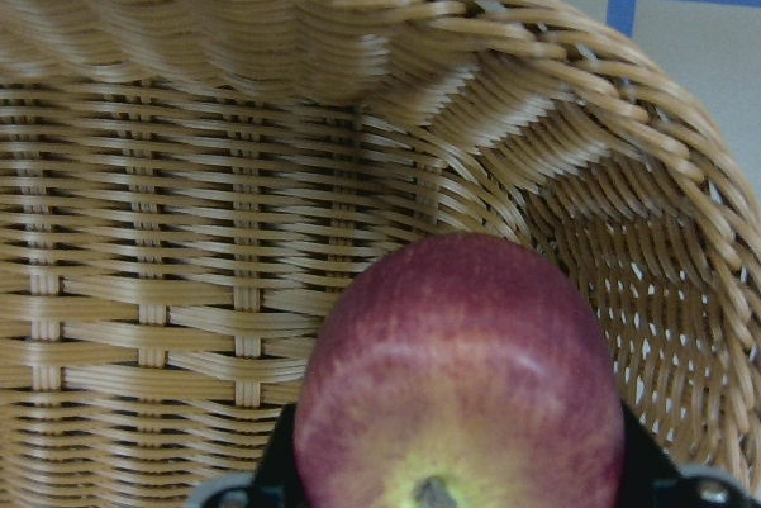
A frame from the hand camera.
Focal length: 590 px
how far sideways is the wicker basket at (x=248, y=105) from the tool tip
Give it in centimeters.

I'd say 6.4 centimeters left.

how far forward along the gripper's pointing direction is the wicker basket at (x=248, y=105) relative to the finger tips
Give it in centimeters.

Close to 4.1 centimeters.

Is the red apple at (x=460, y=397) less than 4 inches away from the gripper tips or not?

Yep.

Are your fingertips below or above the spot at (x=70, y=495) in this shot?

In the shot, the fingertips are above the spot at (x=70, y=495).

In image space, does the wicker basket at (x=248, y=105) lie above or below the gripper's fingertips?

The wicker basket at (x=248, y=105) appears above the gripper's fingertips in the image.

